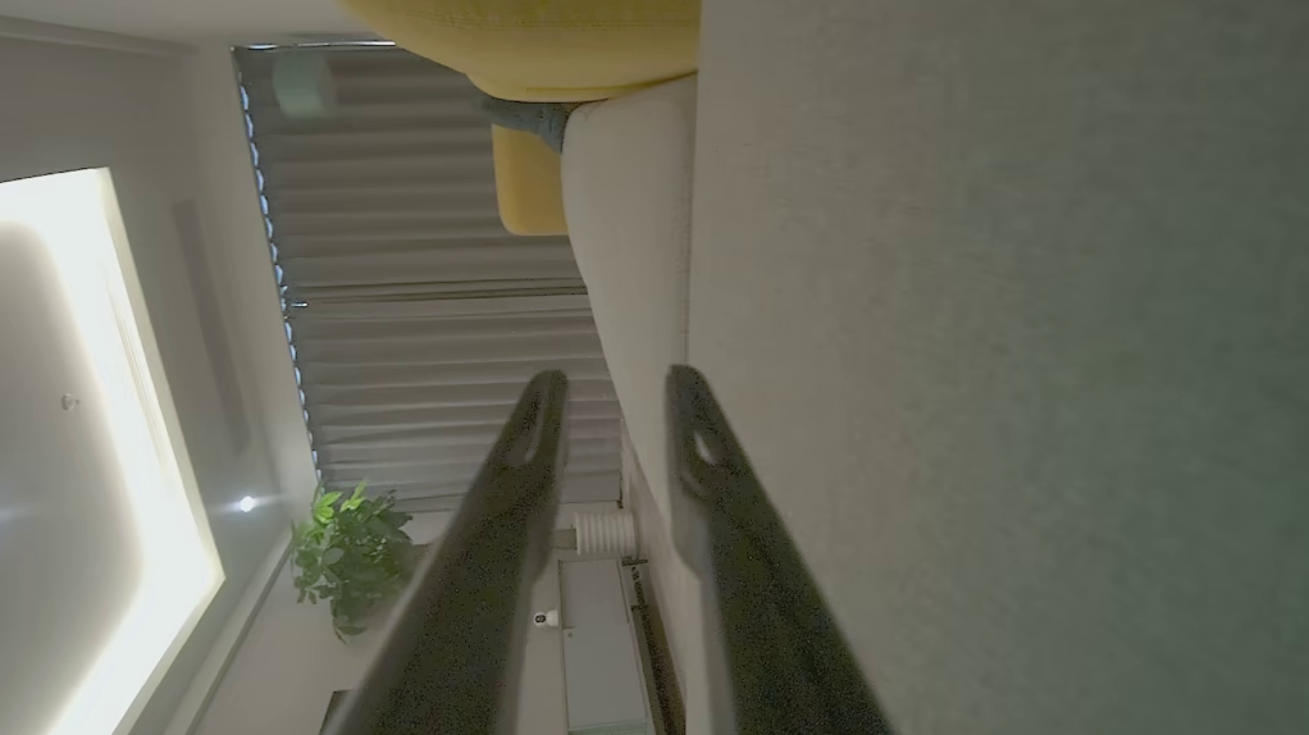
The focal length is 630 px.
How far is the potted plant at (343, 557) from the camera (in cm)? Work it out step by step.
True span ≈ 78.6 cm
Edges: (304, 601), (394, 502)
Span in the image = sqrt((394 - 304)^2 + (601 - 502)^2) = 134 px
Distance from the camera = focal length * true span / span in the image = 630 * 78.6 / 134 = 369.5 cm
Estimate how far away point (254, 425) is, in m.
4.11
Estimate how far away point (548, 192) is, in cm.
290.5
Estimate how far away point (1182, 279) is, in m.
0.10
